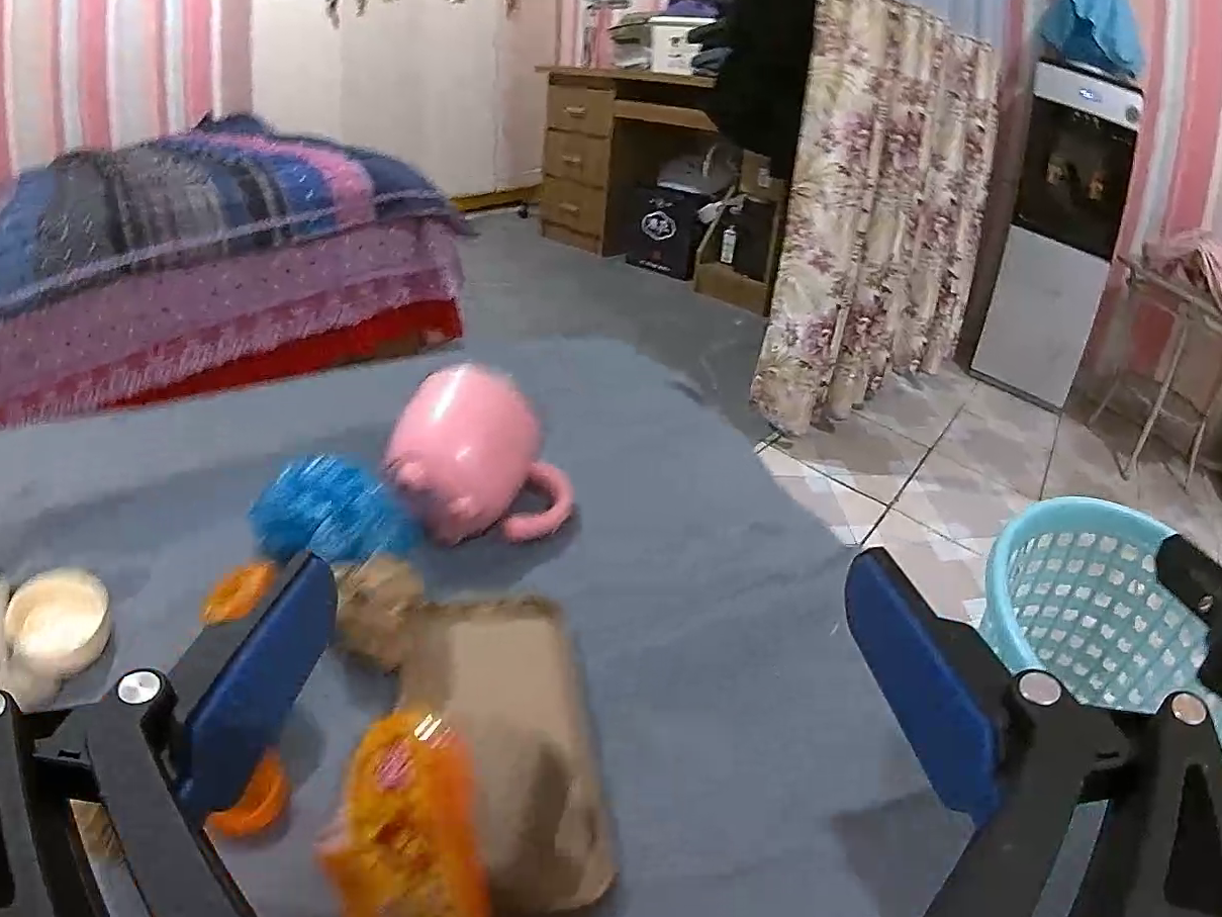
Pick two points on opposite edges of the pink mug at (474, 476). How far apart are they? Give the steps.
True size: about 9.4 cm
Opposite edges: (426, 381), (506, 537)
Size in pixels = sqrt((506 - 426)^2 + (537 - 381)^2) = 175 px
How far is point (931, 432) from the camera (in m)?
1.404
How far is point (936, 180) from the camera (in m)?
1.260
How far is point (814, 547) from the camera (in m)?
0.329
